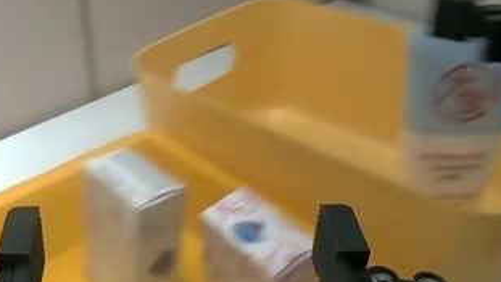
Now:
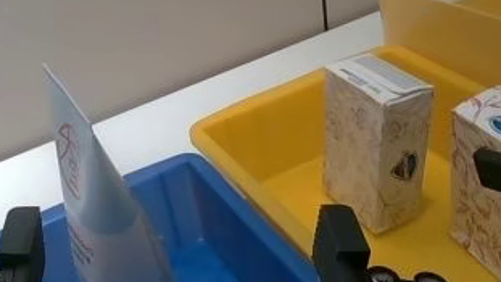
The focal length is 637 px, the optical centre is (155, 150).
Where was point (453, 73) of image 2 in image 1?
[208, 164]
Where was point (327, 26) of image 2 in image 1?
[95, 94]
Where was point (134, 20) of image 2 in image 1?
out of view
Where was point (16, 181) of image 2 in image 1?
out of view
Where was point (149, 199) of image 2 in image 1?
out of view
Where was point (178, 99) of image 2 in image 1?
out of view
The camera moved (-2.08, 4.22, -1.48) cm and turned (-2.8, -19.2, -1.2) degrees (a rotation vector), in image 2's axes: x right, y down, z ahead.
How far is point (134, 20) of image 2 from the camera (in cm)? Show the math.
In image 1: out of view, so can't triangulate
Depth by eye ≈ 54.5 cm
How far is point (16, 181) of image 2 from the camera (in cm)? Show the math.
In image 1: out of view, so can't triangulate
Depth by eye ≈ 53.6 cm
